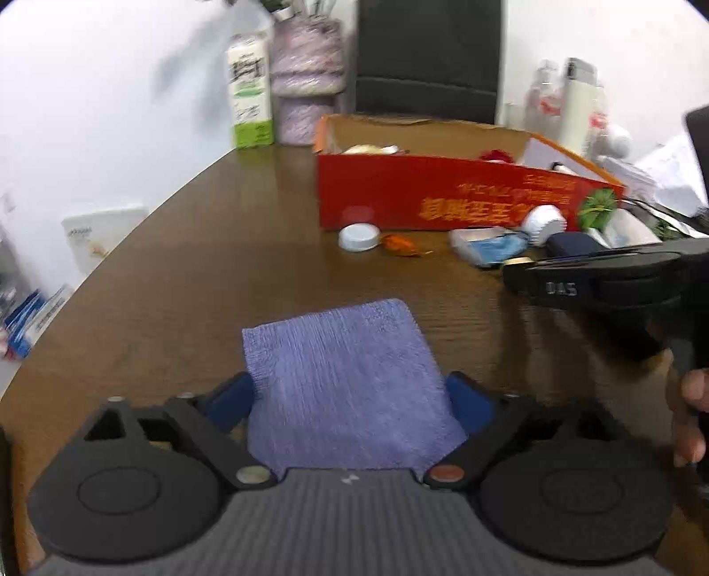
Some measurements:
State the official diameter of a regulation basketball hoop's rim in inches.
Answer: 18 inches
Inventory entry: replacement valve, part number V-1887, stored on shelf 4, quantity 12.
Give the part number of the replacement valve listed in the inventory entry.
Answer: The replacement valve's part number is V-1887.
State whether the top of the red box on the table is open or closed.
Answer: Open
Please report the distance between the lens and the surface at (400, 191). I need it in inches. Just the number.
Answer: 10.2
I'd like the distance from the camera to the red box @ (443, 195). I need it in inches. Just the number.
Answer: 10.3
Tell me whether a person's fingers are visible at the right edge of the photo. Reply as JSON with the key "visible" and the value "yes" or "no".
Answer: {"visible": "yes"}
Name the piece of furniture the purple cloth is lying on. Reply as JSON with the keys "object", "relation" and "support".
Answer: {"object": "purple cloth", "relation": "on", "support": "table"}
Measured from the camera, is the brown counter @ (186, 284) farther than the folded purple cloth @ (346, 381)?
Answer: Yes.
